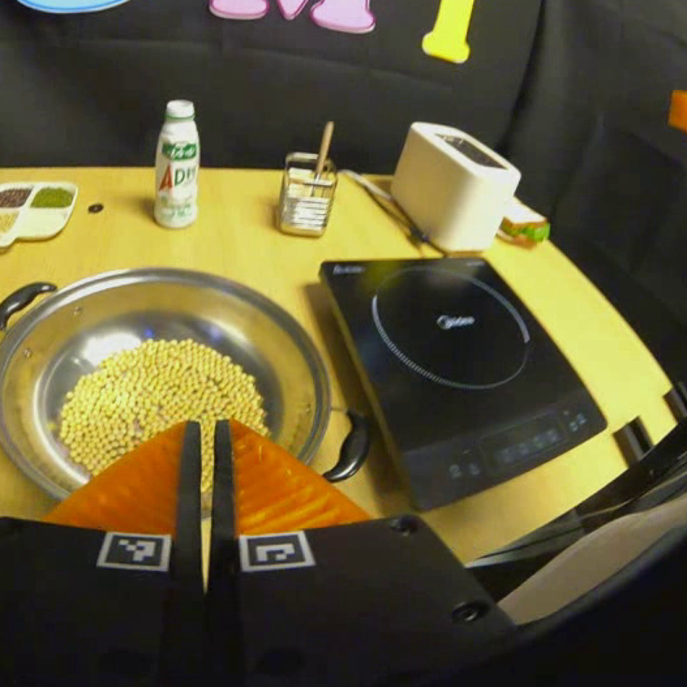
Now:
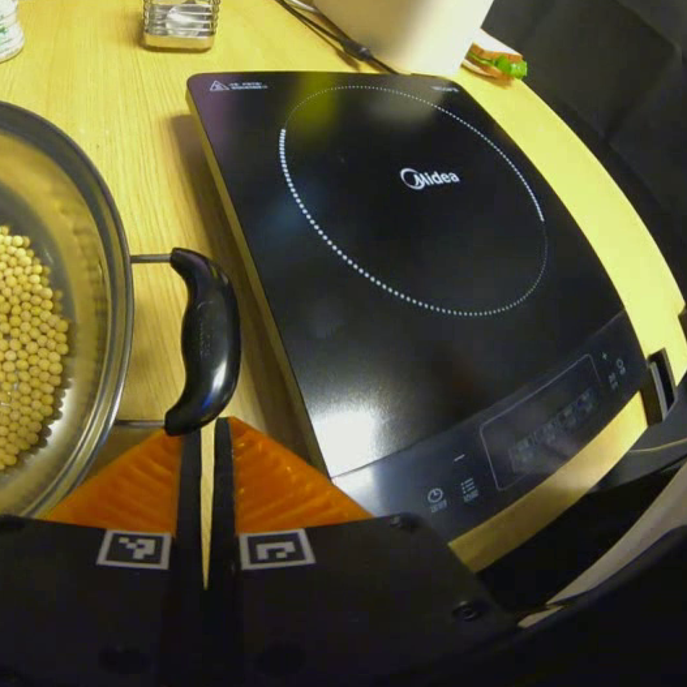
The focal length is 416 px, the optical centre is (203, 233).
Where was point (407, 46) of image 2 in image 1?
[453, 231]
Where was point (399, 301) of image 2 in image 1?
[434, 383]
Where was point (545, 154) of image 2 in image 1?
[552, 296]
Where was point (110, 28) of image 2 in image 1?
[252, 210]
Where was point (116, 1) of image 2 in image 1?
[254, 185]
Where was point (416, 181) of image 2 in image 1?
[446, 324]
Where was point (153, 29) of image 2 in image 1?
[286, 219]
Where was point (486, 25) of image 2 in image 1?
[521, 195]
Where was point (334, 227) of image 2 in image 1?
[402, 348]
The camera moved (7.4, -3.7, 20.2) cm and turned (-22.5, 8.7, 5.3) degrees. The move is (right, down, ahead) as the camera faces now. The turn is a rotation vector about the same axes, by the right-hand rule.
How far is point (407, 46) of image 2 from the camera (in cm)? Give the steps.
In image 1: (453, 231)
Lens distortion: too large to triangulate
Estimated depth ≈ 35.7 cm
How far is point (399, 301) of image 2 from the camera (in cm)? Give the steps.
In image 1: (434, 383)
Lens distortion: too large to triangulate
Estimated depth ≈ 18.4 cm
